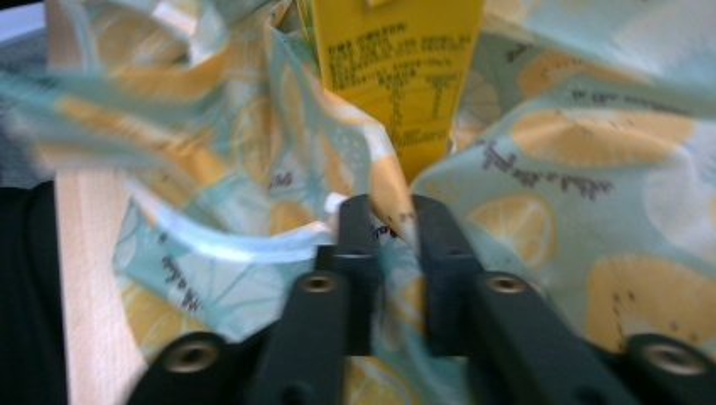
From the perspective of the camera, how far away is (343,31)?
0.091 metres

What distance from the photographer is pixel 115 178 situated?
0.164m

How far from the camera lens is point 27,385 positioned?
193mm

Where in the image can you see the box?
(397, 58)

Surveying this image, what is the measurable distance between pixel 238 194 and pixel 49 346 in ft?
0.511

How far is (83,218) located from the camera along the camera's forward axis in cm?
15.7

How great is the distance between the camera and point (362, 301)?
0.075 metres

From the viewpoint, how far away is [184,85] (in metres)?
0.165

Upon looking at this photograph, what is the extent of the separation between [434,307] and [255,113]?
0.406ft

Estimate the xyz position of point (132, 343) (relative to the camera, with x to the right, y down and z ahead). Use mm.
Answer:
(-77, 48, 124)

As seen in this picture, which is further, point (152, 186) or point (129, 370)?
point (152, 186)

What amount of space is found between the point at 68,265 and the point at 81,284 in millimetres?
12

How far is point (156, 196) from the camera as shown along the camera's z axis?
0.466 feet

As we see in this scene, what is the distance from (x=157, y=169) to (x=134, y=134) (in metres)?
0.022

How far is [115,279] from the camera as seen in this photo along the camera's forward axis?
0.469 ft

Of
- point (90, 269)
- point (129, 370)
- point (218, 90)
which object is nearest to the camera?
point (129, 370)

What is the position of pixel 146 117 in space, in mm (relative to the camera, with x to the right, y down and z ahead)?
(-94, -38, 162)

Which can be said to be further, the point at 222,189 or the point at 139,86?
the point at 139,86
